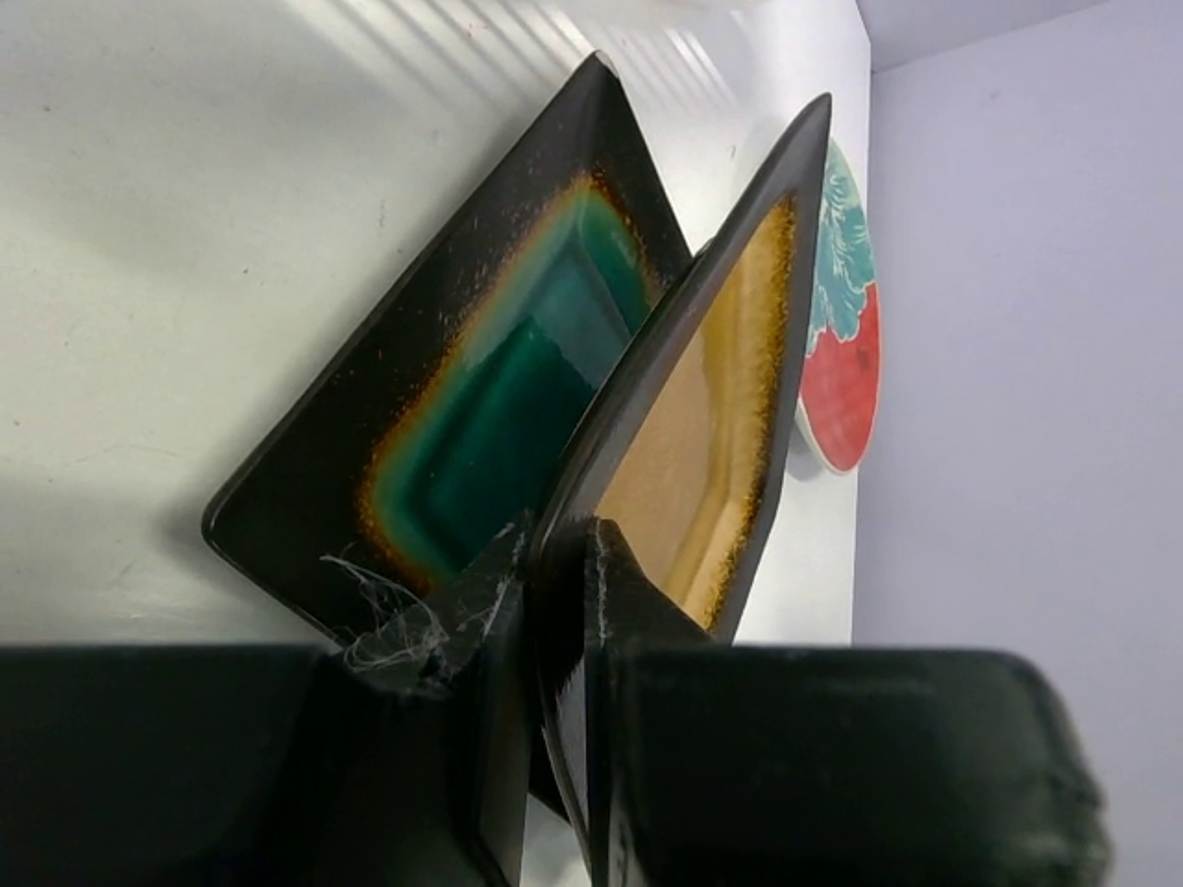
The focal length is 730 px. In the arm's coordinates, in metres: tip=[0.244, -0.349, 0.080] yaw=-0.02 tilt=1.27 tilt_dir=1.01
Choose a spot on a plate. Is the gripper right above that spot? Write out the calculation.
Plate: at (429, 433)
Spot straight below the gripper: (390, 525)
Offset right in the image ≈ 0.014 m
Offset up in the image ≈ 0.024 m
Image right, in the arm's axes = (cos(yaw), sin(yaw)) = (cos(-0.02), sin(-0.02)) = (1.000, -0.020)
Image up, in the arm's axes = (-sin(yaw), cos(yaw)) = (0.020, 1.000)
Move = offset right × image right + offset up × image up = 0.014 × (1.000, -0.020) + 0.024 × (0.020, 1.000) = (0.014, 0.024) m
Goal = tip + move = (0.244, -0.349) + (0.014, 0.024) = (0.258, -0.325) m
Distance to move = √(0.014² + 0.024²) = 0.028 m
Lined up (within 0.02 m)? 0.028 ≥ 0.02, so no
